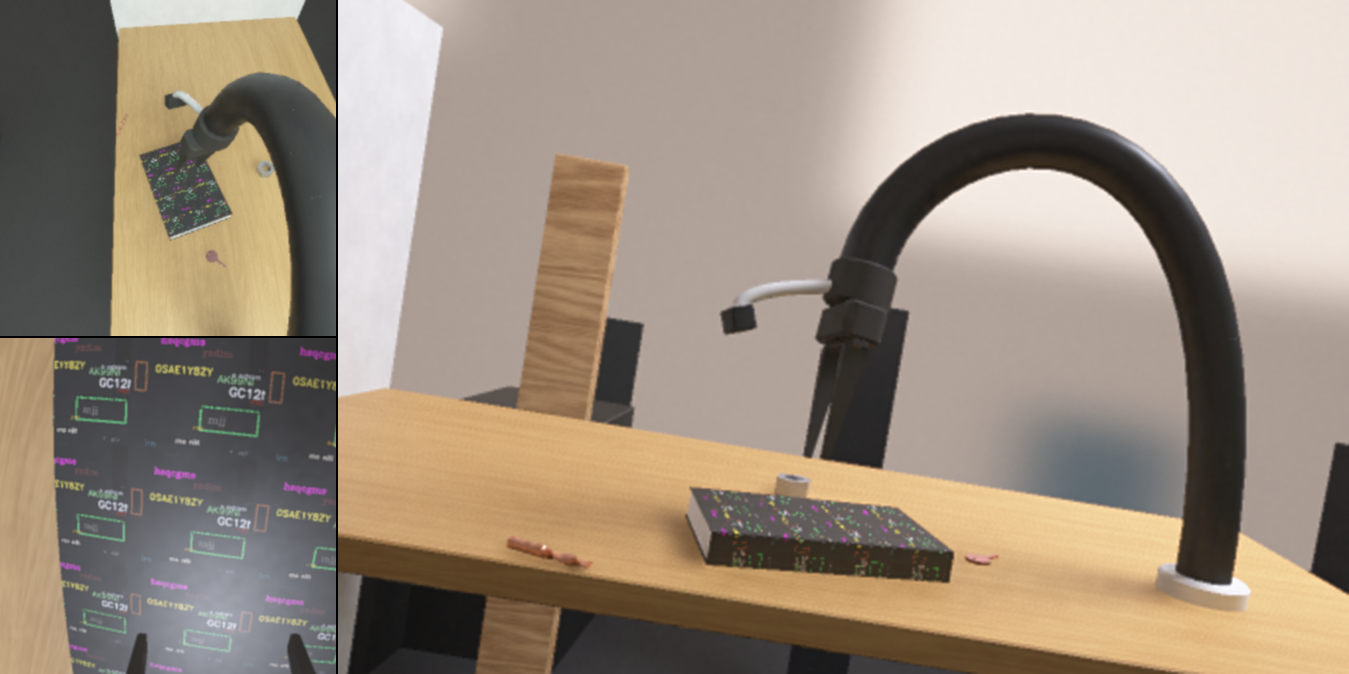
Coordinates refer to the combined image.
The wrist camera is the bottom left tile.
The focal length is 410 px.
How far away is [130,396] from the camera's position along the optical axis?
166 mm

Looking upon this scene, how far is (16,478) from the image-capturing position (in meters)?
0.229

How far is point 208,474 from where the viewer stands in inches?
6.67

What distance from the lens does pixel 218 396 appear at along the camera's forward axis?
6.19 inches

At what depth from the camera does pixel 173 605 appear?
19.7 centimetres

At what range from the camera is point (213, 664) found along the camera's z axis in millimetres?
205

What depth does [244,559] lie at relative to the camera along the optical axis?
0.588 feet

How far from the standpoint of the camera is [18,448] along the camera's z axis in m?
0.222

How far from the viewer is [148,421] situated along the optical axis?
6.60 inches
